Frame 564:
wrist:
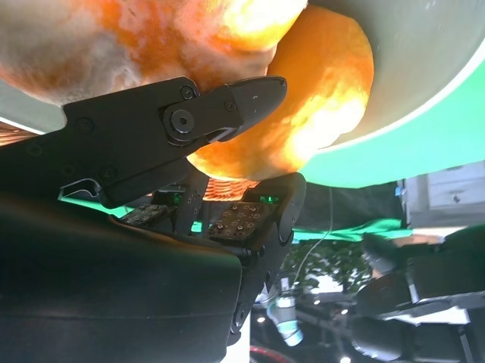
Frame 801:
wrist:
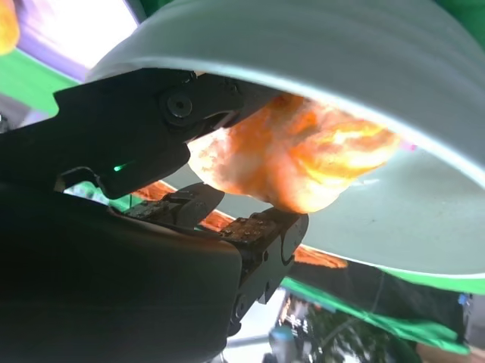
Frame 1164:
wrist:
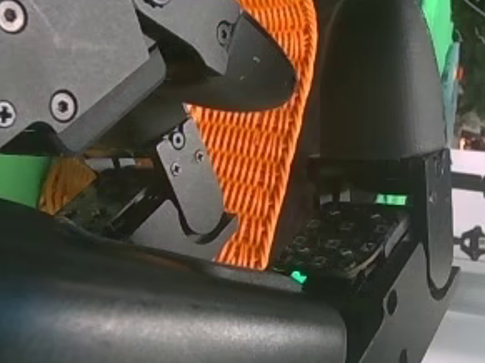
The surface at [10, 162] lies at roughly 0.35 metres from the camera.
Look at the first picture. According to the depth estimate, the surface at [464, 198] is 1.63 metres from the camera.
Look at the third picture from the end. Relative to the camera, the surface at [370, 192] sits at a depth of 1.06 metres.
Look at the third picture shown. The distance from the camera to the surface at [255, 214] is 0.49 metres.
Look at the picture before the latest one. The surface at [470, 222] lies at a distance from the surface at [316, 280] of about 0.84 metres.
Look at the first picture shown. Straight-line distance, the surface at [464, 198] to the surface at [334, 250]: 2.61 metres.
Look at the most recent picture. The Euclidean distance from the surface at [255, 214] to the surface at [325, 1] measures 0.69 metres.
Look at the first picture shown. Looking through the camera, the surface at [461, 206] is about 1.64 metres away.
